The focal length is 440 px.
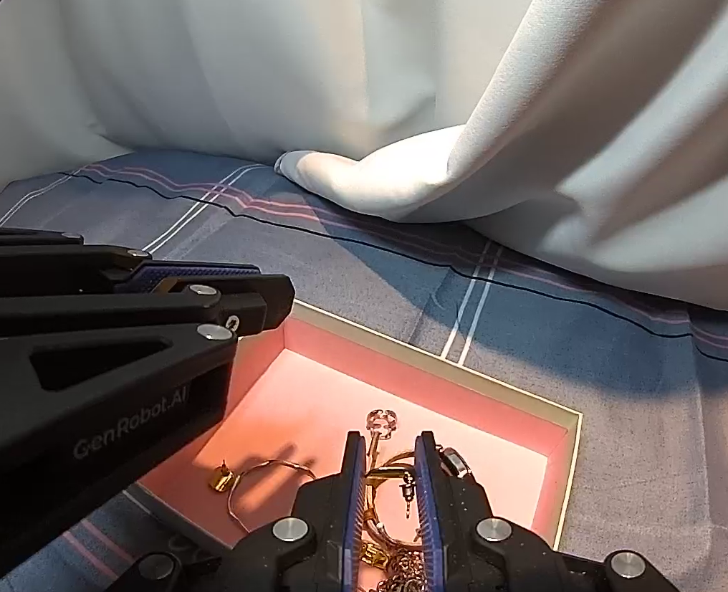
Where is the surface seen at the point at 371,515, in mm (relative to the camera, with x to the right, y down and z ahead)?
(3, 110, 203)

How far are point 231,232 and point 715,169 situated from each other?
421 mm

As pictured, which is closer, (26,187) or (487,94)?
(487,94)

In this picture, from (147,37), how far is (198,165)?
7.79 inches

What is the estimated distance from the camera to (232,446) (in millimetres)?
247

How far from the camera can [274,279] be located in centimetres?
14.1

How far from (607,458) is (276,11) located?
0.443 m

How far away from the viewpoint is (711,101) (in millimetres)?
167

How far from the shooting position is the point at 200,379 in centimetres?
7.8

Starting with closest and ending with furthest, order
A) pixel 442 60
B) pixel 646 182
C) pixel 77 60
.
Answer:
pixel 646 182 < pixel 442 60 < pixel 77 60

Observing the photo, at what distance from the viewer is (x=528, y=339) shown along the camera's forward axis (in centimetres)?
32.4

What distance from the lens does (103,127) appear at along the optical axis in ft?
1.845

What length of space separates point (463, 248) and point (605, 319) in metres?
0.148

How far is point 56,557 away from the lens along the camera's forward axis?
17.0 centimetres

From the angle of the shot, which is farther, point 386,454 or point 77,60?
point 77,60

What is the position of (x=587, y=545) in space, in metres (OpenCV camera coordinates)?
(0.127, 0.140, 0.198)

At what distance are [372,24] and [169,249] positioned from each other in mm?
287

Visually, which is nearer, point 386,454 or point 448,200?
point 386,454

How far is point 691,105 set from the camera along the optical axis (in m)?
0.178

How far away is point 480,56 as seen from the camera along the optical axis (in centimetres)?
28.1

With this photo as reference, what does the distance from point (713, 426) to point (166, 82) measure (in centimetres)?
64.0

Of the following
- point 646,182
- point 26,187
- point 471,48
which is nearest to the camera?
point 646,182

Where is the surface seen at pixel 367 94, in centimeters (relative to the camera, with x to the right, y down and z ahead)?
(0.1, -20.0, 40.4)
